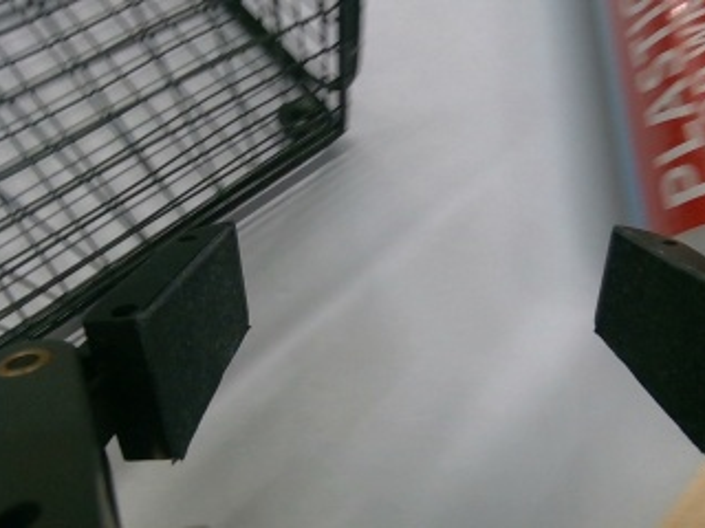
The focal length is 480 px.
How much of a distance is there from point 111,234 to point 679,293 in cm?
15.5

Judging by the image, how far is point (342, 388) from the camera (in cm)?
14.4

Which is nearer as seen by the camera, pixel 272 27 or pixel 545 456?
pixel 545 456

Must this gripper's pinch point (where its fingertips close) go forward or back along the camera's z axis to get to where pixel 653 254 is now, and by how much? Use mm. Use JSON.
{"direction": "back", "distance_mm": 30}

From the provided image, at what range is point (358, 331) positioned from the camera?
0.150m

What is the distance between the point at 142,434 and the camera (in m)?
0.074

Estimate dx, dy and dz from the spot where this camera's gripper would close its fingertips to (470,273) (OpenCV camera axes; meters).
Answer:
(0.021, 0.001, 0.046)

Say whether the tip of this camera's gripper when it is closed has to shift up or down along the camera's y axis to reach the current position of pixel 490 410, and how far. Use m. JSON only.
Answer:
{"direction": "down", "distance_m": 0.042}

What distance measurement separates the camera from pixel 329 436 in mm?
139

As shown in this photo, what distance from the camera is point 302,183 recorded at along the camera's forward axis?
0.166 metres

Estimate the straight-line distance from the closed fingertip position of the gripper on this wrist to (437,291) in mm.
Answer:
45

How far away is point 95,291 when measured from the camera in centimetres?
15.0

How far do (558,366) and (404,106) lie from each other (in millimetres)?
107

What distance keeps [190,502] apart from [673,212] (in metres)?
0.153

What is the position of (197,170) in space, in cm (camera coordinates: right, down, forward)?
(-5.2, -3.2, 16.5)

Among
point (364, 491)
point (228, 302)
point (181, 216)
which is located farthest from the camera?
point (181, 216)

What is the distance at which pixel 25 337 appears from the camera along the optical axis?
146mm

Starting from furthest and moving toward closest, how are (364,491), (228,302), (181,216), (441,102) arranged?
(441,102), (181,216), (364,491), (228,302)

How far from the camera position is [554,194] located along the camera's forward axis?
0.167 m

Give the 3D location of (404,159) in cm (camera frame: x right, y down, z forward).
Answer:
(1.9, -3.7, 17.0)

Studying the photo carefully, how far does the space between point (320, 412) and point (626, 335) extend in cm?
8.7

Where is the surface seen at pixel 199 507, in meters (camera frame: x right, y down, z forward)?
(-0.041, 0.066, 0.133)

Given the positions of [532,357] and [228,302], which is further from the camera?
[532,357]

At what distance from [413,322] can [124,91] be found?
0.420ft

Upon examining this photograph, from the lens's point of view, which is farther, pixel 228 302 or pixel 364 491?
pixel 364 491

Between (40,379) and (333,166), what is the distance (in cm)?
11.9

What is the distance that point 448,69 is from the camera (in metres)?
0.182
